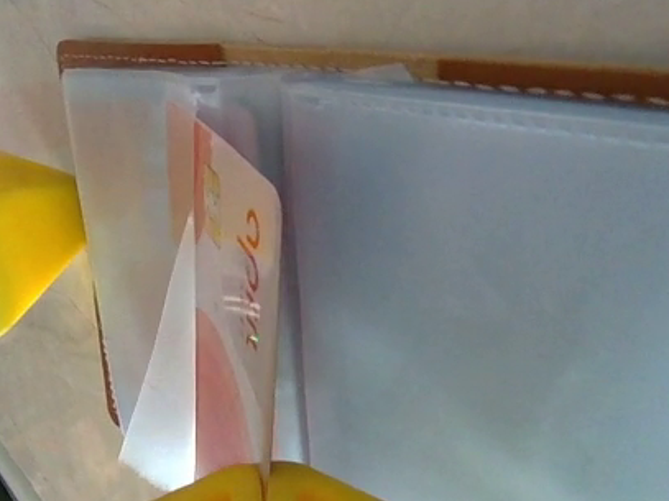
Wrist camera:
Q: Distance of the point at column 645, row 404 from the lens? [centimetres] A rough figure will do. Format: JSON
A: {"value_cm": 8}
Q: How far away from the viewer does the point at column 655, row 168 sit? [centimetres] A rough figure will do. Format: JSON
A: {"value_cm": 7}
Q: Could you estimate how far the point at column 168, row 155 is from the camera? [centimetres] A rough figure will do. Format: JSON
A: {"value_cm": 11}
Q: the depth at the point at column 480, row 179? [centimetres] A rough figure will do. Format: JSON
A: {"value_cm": 9}
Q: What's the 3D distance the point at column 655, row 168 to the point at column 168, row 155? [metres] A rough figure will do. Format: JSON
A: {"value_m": 0.08}
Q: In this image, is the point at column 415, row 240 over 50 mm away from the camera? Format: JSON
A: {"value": true}
